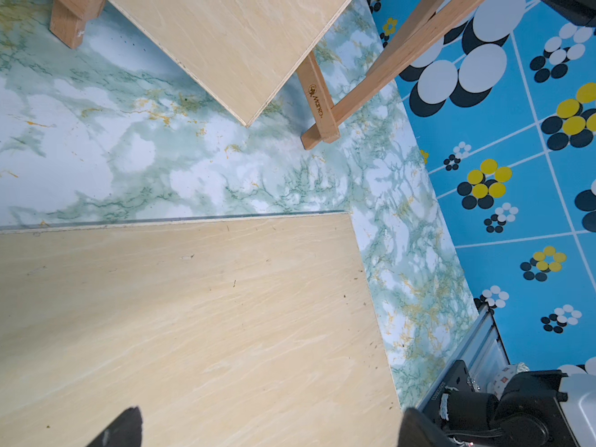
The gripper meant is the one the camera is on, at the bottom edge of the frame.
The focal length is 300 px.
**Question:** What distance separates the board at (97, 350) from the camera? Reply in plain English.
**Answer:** Measured from the camera, the board at (97, 350) is 0.204 m away.

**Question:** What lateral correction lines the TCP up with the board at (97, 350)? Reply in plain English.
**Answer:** The lateral move that lines the hand up with the board at (97, 350) is 0.113 m to the left.

